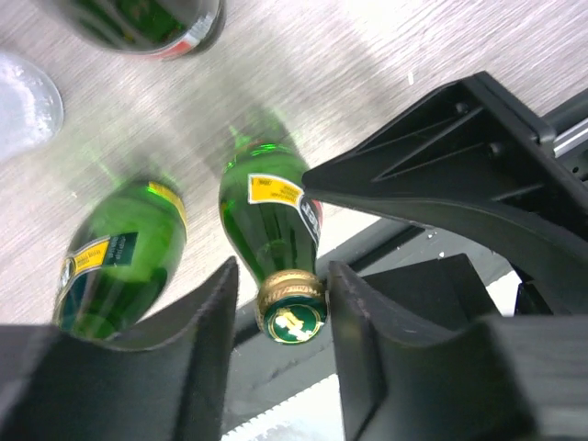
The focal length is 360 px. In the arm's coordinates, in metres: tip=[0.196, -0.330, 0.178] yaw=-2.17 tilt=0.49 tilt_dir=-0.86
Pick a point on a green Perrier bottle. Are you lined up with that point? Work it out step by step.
Green Perrier bottle: pixel (270, 220)
Going straight down, the gripper lands at: (286, 266)
Gap right in the image ≈ -0.004 m
Gap up in the image ≈ 0.008 m
Image right, in the arm's axes = (cos(yaw), sin(yaw)) = (cos(-2.17), sin(-2.17)) = (-0.564, -0.826)
Image up, in the arm's axes = (-sin(yaw), cos(yaw)) = (0.826, -0.564)
Move = gap right × image right + gap up × image up = -0.004 × (-0.564, -0.826) + 0.008 × (0.826, -0.564) = (0.009, -0.001) m
Target = tip + move = (0.196, -0.330) + (0.009, -0.001) = (0.205, -0.331) m
Length of the move = √(0.009² + (-0.001)²) = 0.009 m
Lined up (within 0.02 m)? 0.009 < 0.02, so yes
